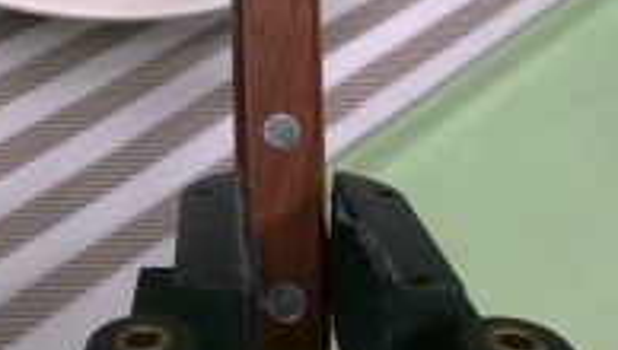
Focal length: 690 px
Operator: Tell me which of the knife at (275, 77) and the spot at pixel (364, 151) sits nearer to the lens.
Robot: The nearer one is the knife at (275, 77).
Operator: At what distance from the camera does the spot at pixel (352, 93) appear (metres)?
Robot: The depth is 0.242 metres.
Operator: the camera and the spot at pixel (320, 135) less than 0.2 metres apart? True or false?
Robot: True.
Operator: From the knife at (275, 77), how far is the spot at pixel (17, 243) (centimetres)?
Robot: I get 12.3 centimetres.
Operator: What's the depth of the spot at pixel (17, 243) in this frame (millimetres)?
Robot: Depth: 187 millimetres.
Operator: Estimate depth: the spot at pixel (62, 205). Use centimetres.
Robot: Close to 19.7 centimetres.
